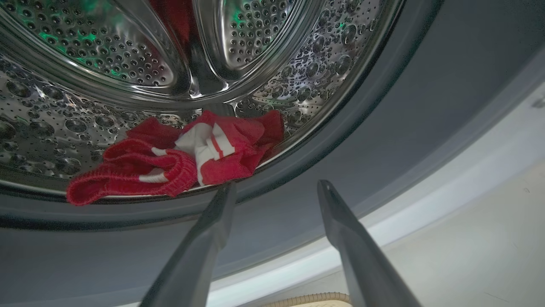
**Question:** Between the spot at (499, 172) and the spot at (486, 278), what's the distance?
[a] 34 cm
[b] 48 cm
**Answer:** b

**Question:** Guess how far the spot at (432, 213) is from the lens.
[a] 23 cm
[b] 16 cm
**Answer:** b

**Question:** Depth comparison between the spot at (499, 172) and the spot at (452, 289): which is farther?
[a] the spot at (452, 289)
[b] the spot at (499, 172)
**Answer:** a

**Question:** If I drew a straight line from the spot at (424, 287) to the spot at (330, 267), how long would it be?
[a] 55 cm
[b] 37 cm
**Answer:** b

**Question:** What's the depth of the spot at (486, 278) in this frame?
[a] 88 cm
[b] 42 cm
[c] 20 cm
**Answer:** b

